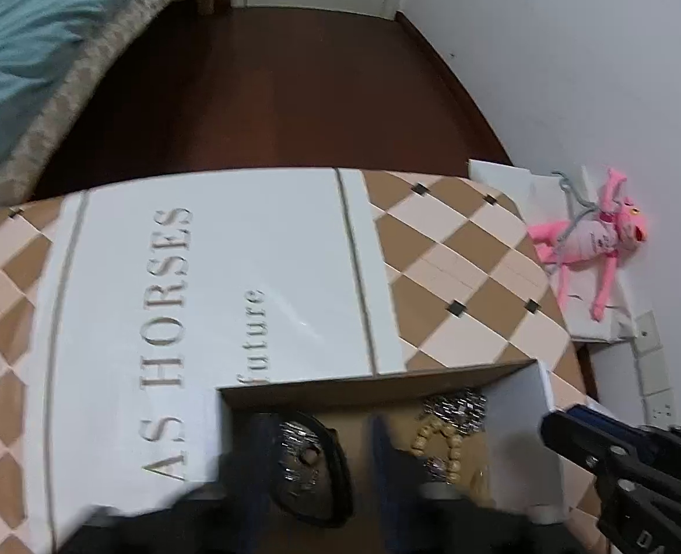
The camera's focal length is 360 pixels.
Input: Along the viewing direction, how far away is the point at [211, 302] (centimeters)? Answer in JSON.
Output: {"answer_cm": 23}
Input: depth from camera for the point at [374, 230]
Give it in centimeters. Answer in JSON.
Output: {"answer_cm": 28}
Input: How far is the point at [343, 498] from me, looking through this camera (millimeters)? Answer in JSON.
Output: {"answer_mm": 171}
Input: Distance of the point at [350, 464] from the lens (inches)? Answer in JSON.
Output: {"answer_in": 8}
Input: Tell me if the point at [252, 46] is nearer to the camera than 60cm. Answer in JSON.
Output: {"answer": false}
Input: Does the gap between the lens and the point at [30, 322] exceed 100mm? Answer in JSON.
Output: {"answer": true}
